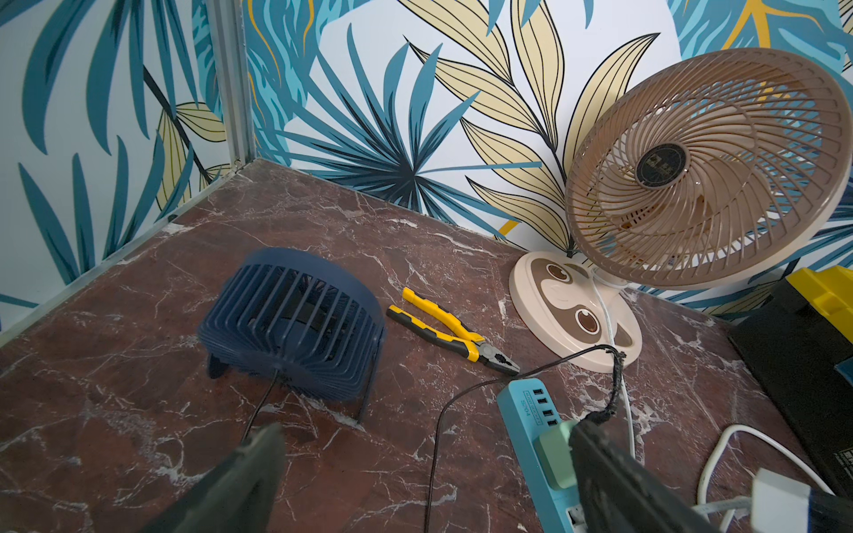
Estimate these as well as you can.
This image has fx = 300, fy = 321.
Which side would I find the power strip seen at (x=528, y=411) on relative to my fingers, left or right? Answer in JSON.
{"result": "right"}
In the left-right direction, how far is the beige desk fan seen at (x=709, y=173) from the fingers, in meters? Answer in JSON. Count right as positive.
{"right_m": 0.290}
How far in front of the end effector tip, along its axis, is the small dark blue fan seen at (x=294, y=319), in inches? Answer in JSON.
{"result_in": 3.9}
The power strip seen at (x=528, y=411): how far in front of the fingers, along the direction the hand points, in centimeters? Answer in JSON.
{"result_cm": 15.4}
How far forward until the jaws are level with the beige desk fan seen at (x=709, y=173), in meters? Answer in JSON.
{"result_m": 0.249}
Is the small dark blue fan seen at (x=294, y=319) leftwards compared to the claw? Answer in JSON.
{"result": true}
